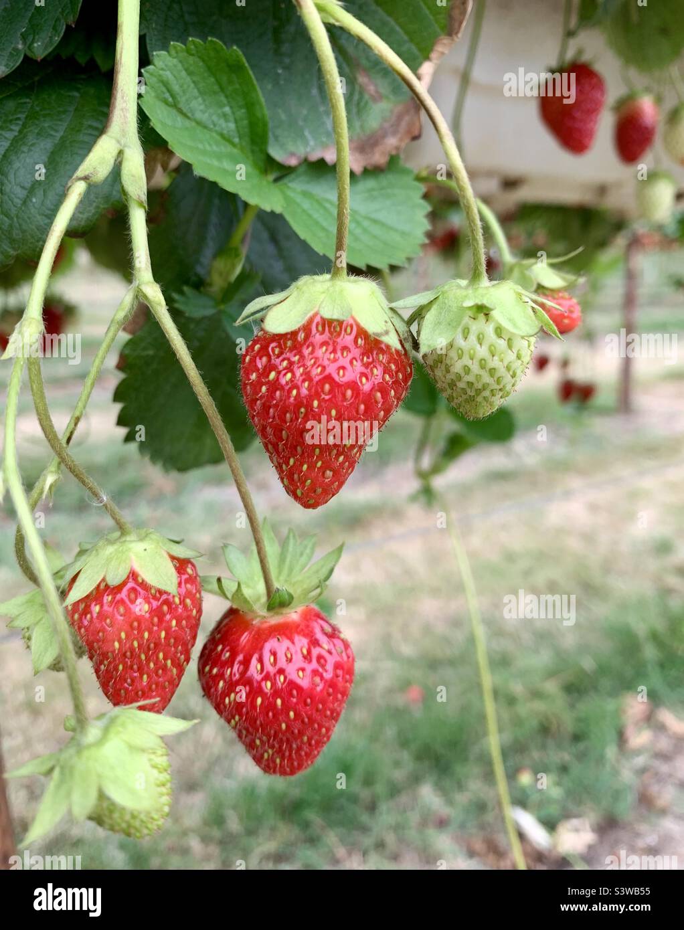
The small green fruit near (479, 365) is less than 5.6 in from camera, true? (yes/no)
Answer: no
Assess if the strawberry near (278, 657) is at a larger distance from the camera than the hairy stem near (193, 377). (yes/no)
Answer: yes
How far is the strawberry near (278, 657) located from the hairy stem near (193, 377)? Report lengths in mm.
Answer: approx. 95 mm
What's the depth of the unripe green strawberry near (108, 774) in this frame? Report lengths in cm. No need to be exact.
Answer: approx. 24 cm
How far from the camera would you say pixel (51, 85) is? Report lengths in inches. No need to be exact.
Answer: approx. 14 in
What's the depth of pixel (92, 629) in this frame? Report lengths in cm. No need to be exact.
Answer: approx. 29 cm
